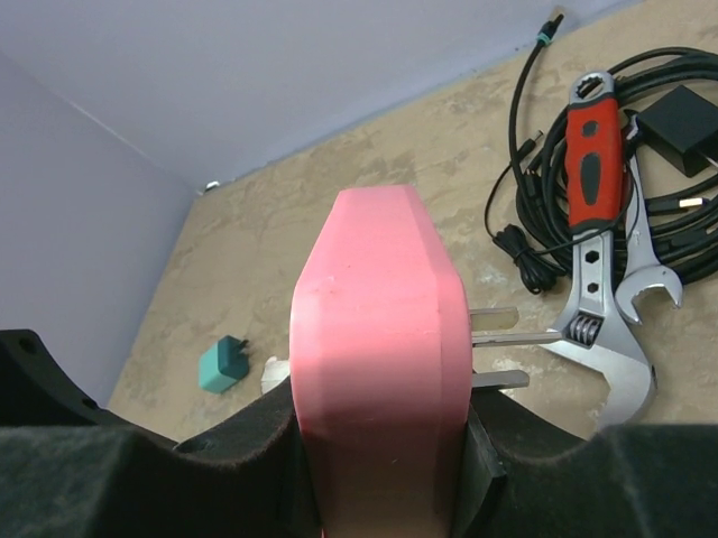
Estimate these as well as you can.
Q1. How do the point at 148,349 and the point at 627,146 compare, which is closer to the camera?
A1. The point at 627,146.

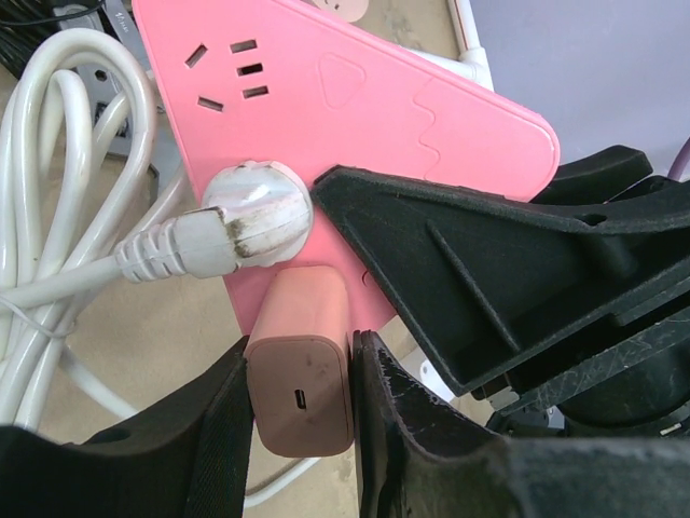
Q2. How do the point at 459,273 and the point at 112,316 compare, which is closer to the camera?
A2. The point at 459,273.

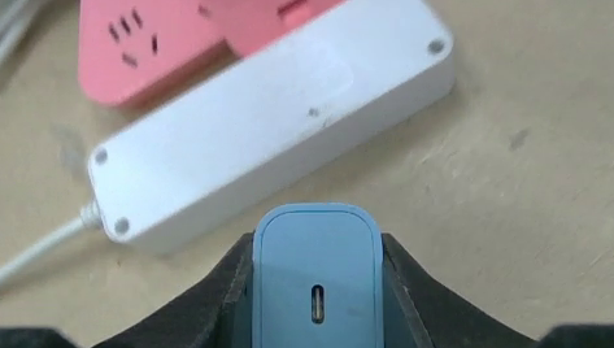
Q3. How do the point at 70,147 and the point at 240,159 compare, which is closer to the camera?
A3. The point at 240,159.

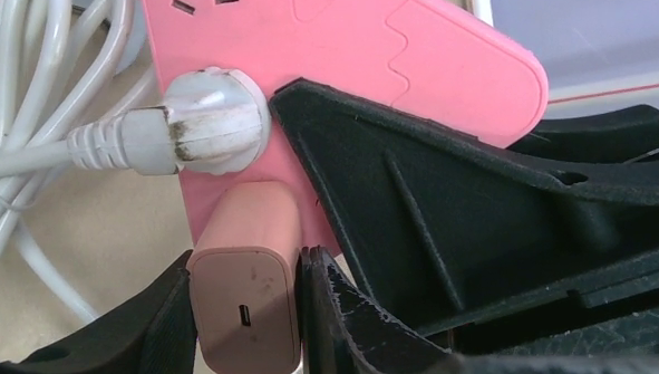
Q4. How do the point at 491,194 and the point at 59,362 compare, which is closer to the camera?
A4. The point at 59,362.

